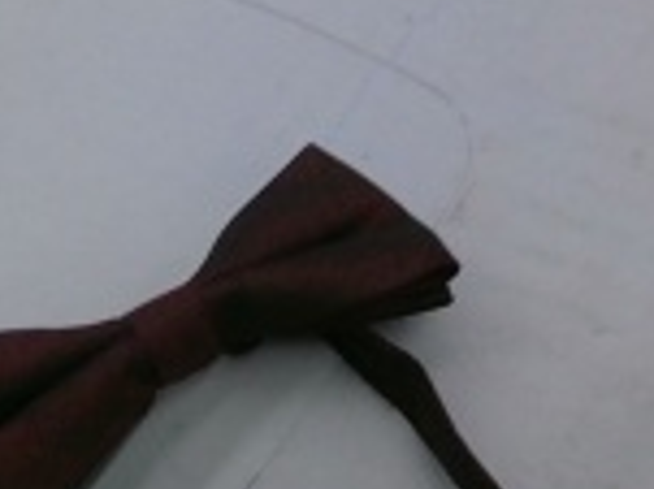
Tell me how far into the scene the spot at (6,136) sits, measured from the camera. I need it in centimetres. Format: JSON
Answer: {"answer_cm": 25.2}
How far into the scene is the spot at (106,434), counting from the camera in centimetres? Format: JSON
Answer: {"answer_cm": 18.7}
The thin strap at pixel (456,460) is how far from the spot at (41,274) in centimetres? Format: JSON
Answer: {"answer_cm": 10.8}
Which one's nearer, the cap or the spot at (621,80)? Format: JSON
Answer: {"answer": null}
